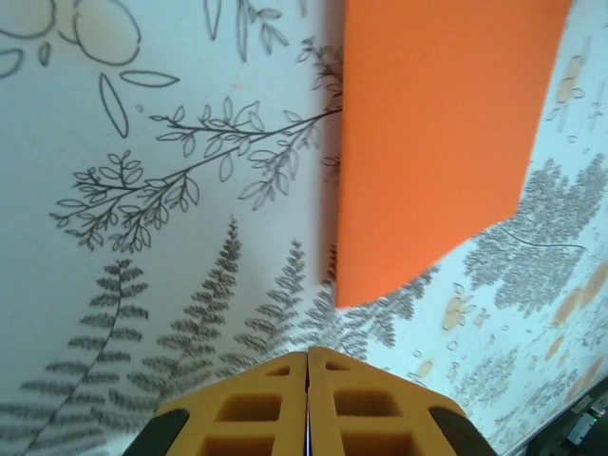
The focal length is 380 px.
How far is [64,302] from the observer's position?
66mm

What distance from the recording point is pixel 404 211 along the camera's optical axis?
10.5 centimetres

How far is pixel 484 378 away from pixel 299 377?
17.0 centimetres

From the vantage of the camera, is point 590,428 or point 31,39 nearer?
point 31,39

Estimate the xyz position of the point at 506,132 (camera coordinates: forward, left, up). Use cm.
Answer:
(12.2, -6.8, 3.2)

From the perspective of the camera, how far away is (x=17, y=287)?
0.061 metres

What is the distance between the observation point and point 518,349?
216 millimetres

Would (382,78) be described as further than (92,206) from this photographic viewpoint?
Yes

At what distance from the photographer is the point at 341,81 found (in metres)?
0.081

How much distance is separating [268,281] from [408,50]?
0.063m

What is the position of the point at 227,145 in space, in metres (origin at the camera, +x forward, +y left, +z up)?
(0.072, 0.014, 0.016)

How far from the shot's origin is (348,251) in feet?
0.324

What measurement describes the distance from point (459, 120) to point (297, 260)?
61 millimetres

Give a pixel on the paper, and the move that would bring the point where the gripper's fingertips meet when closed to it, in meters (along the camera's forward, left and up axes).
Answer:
(437, 142), offset (0.010, -0.036, 0.058)

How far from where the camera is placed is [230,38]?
0.065 m

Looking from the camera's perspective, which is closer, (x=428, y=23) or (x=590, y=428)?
(x=428, y=23)

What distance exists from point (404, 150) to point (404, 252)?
1.27 inches

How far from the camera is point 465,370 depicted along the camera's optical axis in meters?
0.182
